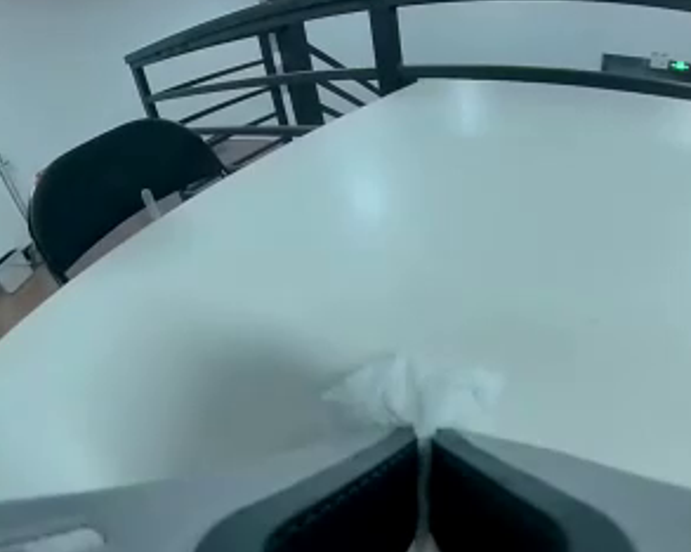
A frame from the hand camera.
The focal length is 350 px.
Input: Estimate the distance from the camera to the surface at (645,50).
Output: The surface at (645,50) lies at roughly 332.5 centimeters from the camera.
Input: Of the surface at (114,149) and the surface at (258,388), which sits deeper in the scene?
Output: Comparing the surface at (114,149) with the surface at (258,388), the object at greater depth is the surface at (114,149).
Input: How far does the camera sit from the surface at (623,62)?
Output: In this image, the depth of the surface at (623,62) is roughly 361.4 centimeters.
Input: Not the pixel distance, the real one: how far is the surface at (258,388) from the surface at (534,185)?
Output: distance from the surface at (258,388) to the surface at (534,185) is roughly 24.1 centimeters
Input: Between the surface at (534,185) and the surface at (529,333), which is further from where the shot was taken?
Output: In terms of distance to the camera, between the surface at (529,333) and the surface at (534,185) the larger belongs to the surface at (534,185).
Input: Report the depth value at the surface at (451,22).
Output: As far as I can tell, the surface at (451,22) is 452.4 centimeters from the camera.
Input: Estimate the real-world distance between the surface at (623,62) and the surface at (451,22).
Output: The distance separating the surface at (623,62) and the surface at (451,22) is roughly 269.1 centimeters.
